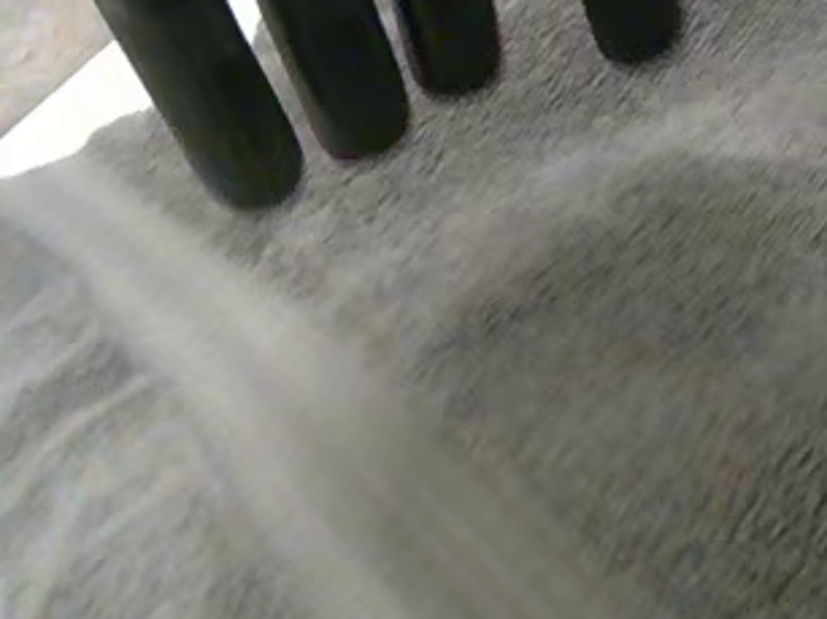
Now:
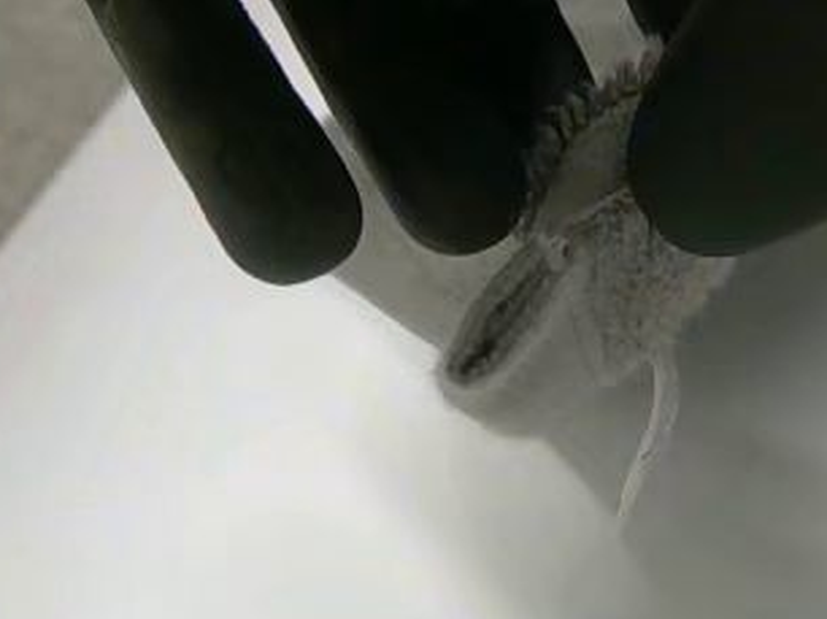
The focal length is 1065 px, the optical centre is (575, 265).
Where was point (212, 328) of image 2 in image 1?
out of view
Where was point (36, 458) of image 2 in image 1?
out of view
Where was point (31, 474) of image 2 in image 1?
out of view
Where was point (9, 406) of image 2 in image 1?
out of view
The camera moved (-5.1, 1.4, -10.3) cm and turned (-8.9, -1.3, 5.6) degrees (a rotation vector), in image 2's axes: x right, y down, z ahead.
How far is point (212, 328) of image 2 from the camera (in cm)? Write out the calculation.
In image 1: out of view, so can't triangulate
Depth by eye: about 43.6 cm
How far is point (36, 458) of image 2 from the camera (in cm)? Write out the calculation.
In image 1: out of view, so can't triangulate
Depth by eye: about 47.0 cm
